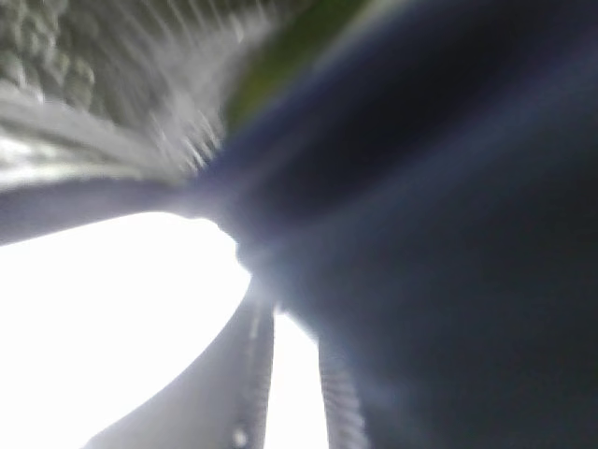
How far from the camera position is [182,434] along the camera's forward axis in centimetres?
5.9

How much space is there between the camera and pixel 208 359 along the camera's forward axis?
0.080 meters

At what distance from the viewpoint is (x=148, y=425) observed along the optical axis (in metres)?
0.061

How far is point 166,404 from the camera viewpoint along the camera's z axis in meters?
0.066
